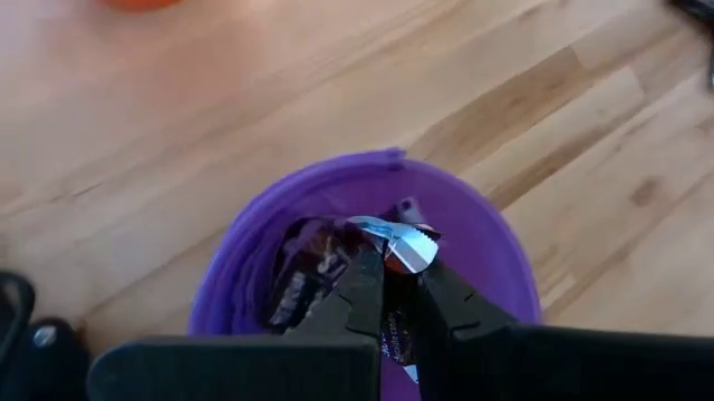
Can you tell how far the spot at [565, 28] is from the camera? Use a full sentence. Relative to the camera, the spot at [565, 28] sits at a depth of 12.6 inches.
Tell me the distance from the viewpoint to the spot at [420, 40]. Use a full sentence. Looking through the camera, the spot at [420, 40] is about 11.2 inches away.
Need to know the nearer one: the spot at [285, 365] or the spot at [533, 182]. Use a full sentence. Looking at the spot at [285, 365] and the spot at [533, 182], what sits nearer the lens is the spot at [285, 365].
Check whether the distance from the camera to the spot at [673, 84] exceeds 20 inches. nope
